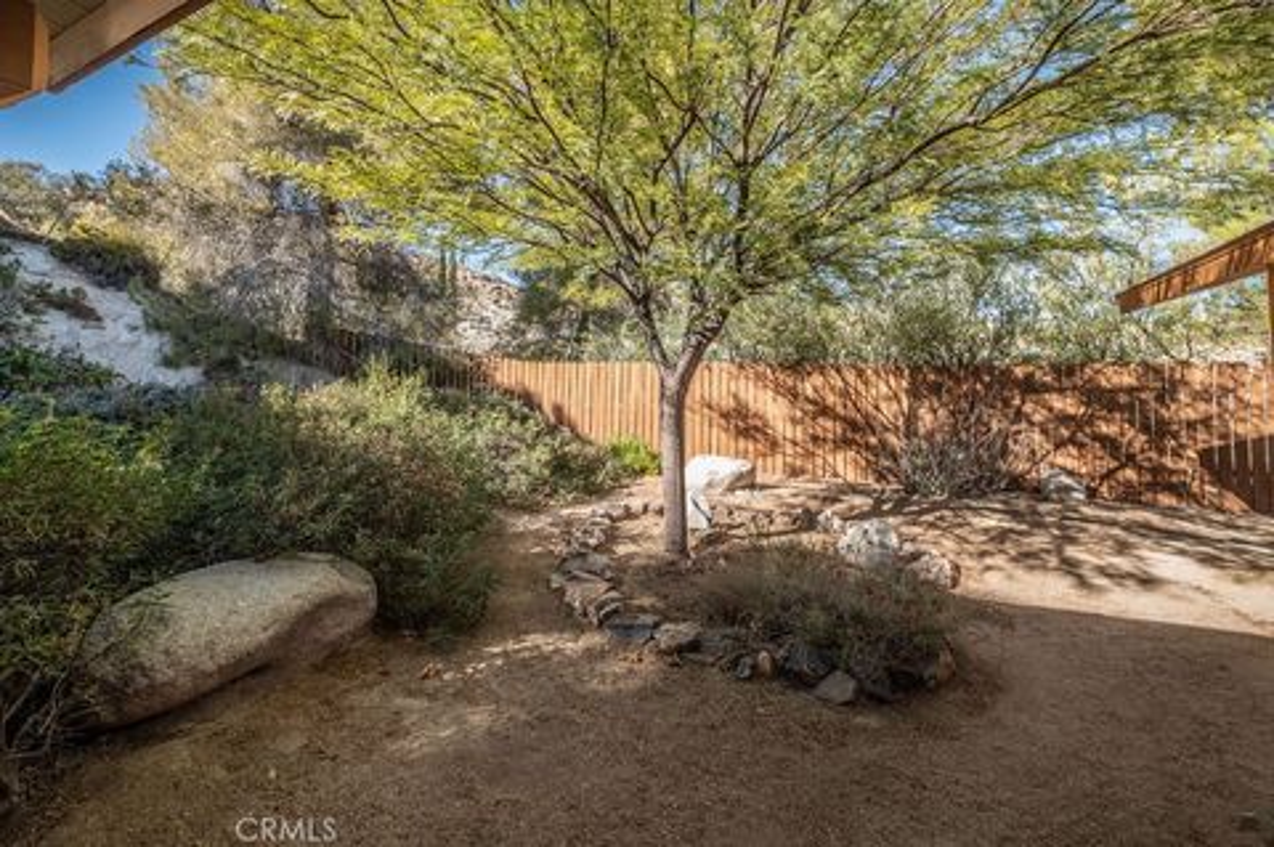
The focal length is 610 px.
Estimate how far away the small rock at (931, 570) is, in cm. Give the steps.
Endpoints: (909, 561), (960, 582)
True span ≈ 38.4 cm
Span in the image = √((960 - 909)² + (582 - 561)²) = 55 px
Distance = focal length × true span / span in the image = 610 × 38.4 / 55 = 425.9 cm
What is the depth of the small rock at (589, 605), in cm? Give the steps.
Endpoints: (562, 600), (624, 600)
True span ≈ 38.5 cm
Span in the image = 624 - 562 = 62 px
Distance = focal length × true span / span in the image = 610 × 38.5 / 62 = 378.8 cm
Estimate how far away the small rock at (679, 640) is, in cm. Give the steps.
Endpoints: (653, 638), (700, 638)
True span ≈ 24.7 cm
Span in the image = 700 - 653 = 47 px
Distance = focal length × true span / span in the image = 610 × 24.7 / 47 = 320.6 cm
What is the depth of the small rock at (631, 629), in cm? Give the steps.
Endpoints: (602, 627), (656, 629)
True span ≈ 30.6 cm
Span in the image = √((656 - 602)² + (629 - 627)²) = 54 px
Distance = focal length × true span / span in the image = 610 × 30.6 / 54 = 345.7 cm
